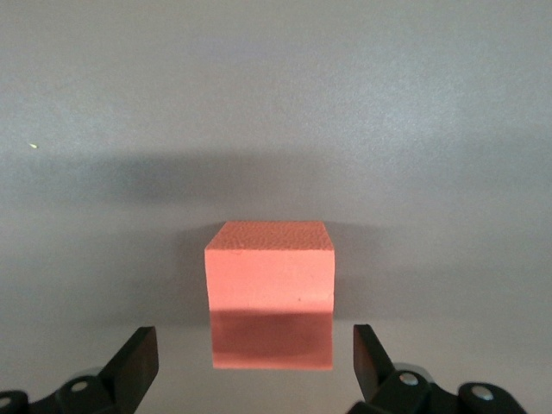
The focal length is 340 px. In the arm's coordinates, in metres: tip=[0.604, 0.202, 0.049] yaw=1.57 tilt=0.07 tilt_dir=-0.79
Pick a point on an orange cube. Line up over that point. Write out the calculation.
Orange cube: pixel (269, 294)
Spot straight below the gripper: (256, 329)
Offset right in the picture ≈ 0.007 m
Offset up in the picture ≈ 0.021 m
Picture right, in the arm's axes = (cos(yaw), sin(yaw)) = (cos(1.57), sin(1.57)) = (0.001, 1.000)
Picture up, in the arm's axes = (-sin(yaw), cos(yaw)) = (-1.000, 0.001)
Move = offset right · picture right + offset up · picture up = 0.007 · (0.001, 1.000) + 0.021 · (-1.000, 0.001) = (-0.021, 0.007) m
Goal = tip + move = (0.604, 0.202) + (-0.021, 0.007) = (0.583, 0.209) m
Distance to move = √((-0.021)² + 0.007²) = 0.022 m
Lined up already (within 0.02 m)? 0.022 ≥ 0.02, so no
